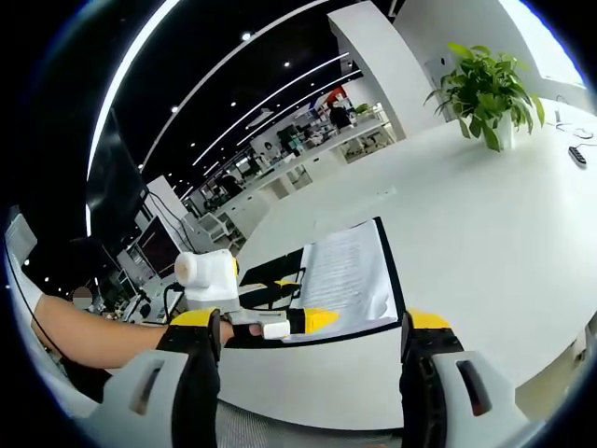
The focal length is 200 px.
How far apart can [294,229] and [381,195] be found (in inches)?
13.79

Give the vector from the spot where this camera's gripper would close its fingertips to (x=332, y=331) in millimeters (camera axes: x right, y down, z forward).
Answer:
(37, 106, 161)

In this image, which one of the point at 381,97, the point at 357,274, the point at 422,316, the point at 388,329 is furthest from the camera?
the point at 381,97

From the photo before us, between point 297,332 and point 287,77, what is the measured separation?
5287 millimetres

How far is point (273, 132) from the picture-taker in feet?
19.117

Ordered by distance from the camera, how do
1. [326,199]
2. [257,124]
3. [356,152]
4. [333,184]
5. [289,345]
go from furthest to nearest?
1. [257,124]
2. [356,152]
3. [333,184]
4. [326,199]
5. [289,345]

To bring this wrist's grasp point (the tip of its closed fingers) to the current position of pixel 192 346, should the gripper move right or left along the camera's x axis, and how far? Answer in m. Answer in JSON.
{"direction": "left", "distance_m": 0.074}

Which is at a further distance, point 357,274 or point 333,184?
point 333,184

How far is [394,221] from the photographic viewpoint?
0.447m

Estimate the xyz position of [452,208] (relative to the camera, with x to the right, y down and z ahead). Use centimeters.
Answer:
(32.5, -4.4, 35.0)

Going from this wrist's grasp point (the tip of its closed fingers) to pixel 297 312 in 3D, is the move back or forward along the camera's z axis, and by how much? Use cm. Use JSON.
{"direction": "forward", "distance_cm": 10.1}

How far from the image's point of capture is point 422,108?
2039 mm

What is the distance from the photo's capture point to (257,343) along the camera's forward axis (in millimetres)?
360

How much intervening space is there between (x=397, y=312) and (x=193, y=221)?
4001mm

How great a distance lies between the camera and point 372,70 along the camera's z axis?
1887 mm

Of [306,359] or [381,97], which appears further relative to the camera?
[381,97]

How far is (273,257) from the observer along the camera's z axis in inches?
26.23

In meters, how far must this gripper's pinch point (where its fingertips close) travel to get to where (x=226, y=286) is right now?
0.118

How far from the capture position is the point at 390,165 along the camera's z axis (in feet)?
2.460

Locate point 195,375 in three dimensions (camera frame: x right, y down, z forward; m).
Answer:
(-0.058, 0.077, 0.069)

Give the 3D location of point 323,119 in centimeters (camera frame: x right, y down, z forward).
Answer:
(43.1, -286.0, 463.8)

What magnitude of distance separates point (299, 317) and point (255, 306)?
8.0 cm

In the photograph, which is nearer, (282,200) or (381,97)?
(282,200)

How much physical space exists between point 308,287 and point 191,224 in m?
3.780

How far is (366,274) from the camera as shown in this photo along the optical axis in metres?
0.351

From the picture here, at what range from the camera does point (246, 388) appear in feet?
0.864

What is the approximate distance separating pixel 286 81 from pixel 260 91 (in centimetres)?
74.5
